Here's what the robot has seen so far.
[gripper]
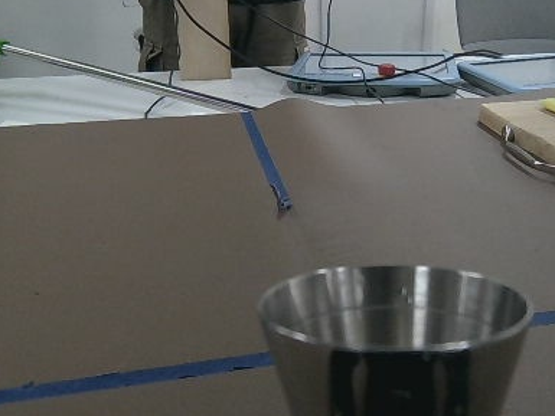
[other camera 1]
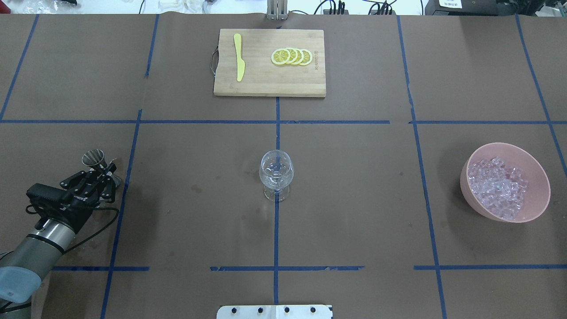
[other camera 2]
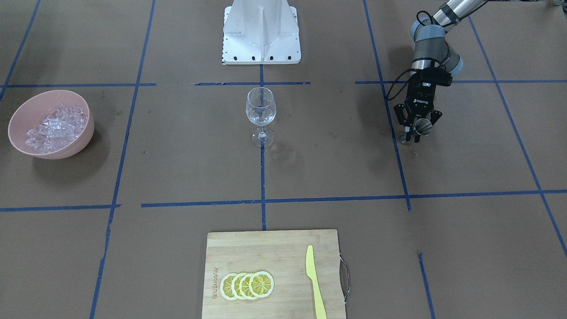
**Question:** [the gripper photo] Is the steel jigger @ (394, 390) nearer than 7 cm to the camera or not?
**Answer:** No.

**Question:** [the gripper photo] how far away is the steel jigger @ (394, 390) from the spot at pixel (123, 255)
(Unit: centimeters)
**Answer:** 27.1 cm.

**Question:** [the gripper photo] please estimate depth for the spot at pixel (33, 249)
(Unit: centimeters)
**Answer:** 41.7 cm.

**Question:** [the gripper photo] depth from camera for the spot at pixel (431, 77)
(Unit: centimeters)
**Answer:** 109.3 cm.

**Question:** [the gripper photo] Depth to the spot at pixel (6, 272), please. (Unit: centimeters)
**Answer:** 39.2 cm.

